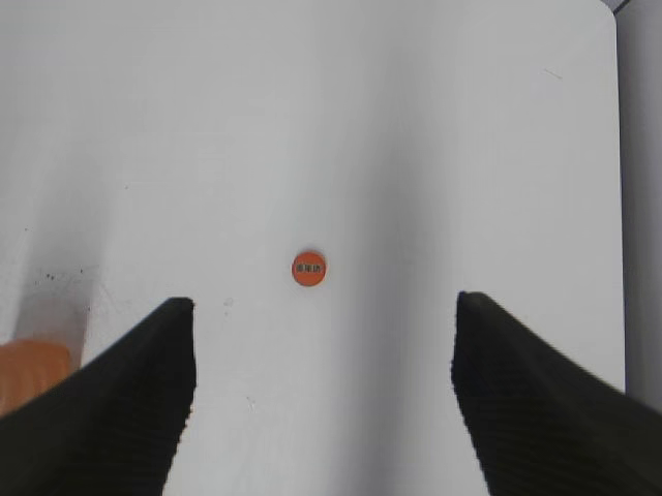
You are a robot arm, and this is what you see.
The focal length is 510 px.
lateral gap from the fingertips to the cap	0.012 meters to the left.
fingertip centering move for the bottle	0.212 meters to the left / 0.169 meters down.
fingertip advance needed to reach the cap	0.280 meters.
